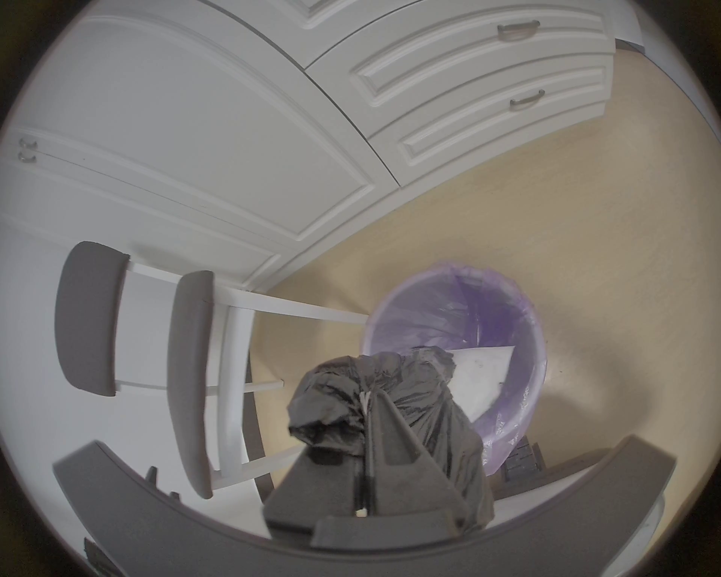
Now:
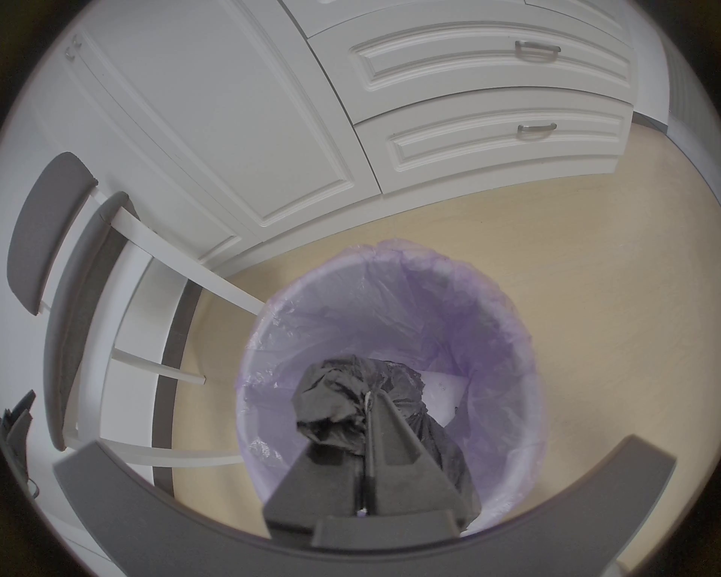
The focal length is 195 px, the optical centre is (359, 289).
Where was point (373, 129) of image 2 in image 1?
[384, 137]
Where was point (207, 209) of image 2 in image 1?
[244, 241]
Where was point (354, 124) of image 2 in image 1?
[366, 138]
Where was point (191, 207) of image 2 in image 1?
[228, 244]
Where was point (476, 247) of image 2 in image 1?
[491, 218]
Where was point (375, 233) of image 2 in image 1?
[400, 220]
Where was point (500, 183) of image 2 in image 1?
[501, 151]
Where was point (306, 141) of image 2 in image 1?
[326, 162]
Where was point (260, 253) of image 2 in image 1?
[299, 261]
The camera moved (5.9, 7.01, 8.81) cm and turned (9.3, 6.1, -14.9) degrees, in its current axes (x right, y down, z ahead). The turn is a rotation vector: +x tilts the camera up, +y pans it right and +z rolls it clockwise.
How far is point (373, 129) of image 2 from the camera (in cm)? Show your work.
Same point in image 1: (384, 137)
Lens distortion: too large to triangulate
Estimated depth ≈ 31.6 cm
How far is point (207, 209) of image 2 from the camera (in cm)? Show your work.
Same point in image 1: (244, 241)
Lens distortion: too large to triangulate
Estimated depth ≈ 45.0 cm
